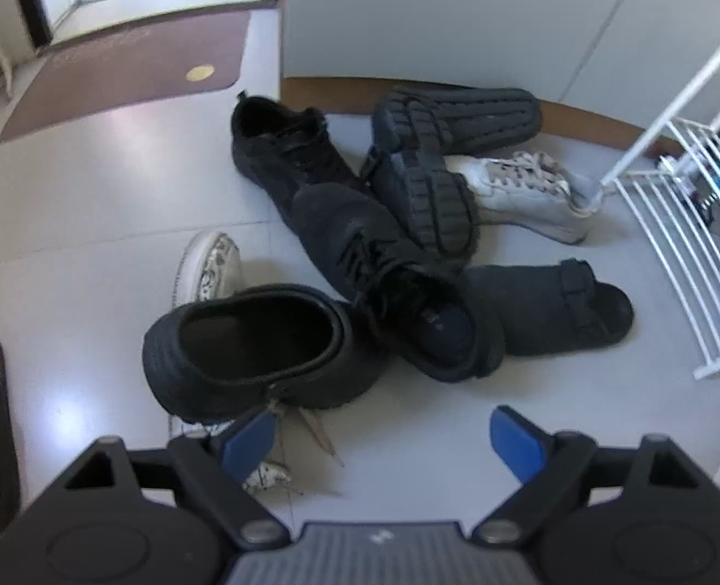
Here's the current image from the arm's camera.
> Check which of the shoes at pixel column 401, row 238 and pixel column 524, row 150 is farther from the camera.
pixel column 524, row 150
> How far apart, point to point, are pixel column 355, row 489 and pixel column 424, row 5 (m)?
0.625
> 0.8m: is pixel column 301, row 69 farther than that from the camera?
no
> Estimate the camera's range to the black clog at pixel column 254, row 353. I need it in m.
0.336
